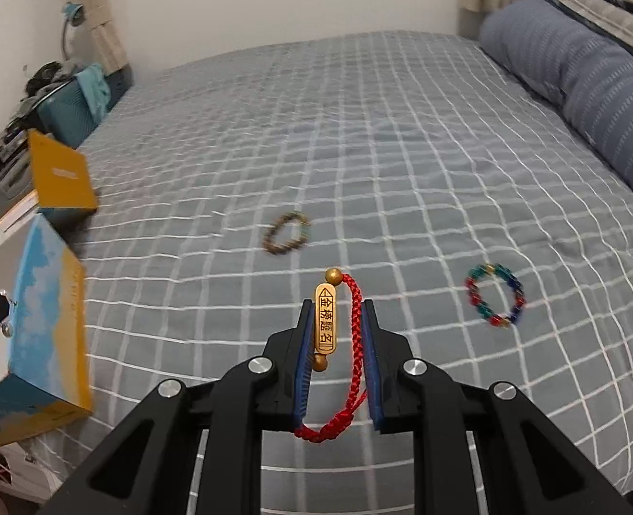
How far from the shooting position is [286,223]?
345 millimetres

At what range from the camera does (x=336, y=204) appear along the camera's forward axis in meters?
0.357

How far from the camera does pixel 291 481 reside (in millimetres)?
172

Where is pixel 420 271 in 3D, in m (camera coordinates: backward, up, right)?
(-0.277, -0.014, 0.101)

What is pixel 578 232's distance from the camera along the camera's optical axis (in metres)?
0.258

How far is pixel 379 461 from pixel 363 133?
480mm

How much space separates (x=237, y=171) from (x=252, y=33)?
86.1cm

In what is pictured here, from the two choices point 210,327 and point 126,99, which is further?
point 126,99

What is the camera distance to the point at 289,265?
301 millimetres

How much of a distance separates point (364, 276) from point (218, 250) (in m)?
0.170

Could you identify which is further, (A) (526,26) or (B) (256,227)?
(A) (526,26)

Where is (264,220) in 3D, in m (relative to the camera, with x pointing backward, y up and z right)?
(-0.354, 0.044, -0.063)

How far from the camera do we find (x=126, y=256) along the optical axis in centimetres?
35.1

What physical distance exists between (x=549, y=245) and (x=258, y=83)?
0.836 metres

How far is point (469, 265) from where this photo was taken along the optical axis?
0.271 metres

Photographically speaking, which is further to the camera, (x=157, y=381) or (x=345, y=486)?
(x=157, y=381)

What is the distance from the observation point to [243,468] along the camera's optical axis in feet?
0.147
